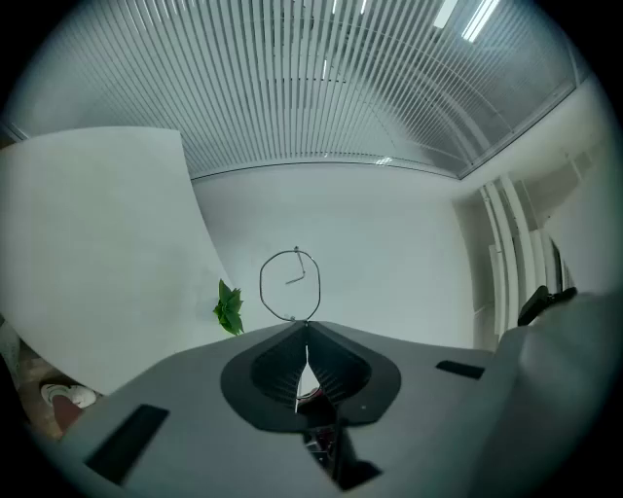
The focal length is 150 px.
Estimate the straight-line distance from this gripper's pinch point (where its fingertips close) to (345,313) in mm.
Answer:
725

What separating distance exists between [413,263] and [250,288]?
3.209 ft

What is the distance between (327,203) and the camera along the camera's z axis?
76.3 cm

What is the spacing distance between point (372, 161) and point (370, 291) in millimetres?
691

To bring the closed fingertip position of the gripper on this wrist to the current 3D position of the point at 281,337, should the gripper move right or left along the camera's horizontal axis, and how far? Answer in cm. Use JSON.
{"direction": "left", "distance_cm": 2.6}

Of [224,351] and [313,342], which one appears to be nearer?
[224,351]

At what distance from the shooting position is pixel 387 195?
78.2cm

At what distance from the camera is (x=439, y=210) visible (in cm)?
90.1

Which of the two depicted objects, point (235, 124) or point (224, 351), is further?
point (235, 124)

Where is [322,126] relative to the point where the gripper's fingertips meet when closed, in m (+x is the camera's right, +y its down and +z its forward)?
(0.031, -0.512, 0.349)

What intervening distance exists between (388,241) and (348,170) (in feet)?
1.537

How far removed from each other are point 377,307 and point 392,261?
290 millimetres

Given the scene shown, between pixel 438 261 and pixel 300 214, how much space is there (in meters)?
0.999

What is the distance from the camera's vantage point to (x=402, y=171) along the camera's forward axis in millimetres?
718

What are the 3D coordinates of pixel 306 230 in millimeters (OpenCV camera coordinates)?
(-32, -99, 774)

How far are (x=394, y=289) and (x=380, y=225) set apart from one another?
393 mm

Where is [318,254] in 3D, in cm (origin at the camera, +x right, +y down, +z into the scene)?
(3.5, 3.1, 77.3)

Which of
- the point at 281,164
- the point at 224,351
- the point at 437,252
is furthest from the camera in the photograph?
the point at 437,252

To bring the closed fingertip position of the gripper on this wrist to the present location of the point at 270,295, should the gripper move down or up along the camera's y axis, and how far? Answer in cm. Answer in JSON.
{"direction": "down", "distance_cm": 19.2}

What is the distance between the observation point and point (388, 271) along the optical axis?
800 millimetres

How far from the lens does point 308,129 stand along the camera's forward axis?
0.467 meters

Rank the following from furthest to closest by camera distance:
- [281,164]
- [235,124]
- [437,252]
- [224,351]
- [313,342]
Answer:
[437,252] → [281,164] → [235,124] → [313,342] → [224,351]

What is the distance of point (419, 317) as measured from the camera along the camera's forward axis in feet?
2.545

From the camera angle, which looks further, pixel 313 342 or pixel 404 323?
pixel 404 323

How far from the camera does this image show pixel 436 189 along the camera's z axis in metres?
0.809

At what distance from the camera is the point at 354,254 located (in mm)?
791

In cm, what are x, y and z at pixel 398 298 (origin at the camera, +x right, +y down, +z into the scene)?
(51.8, 29.9, 78.4)
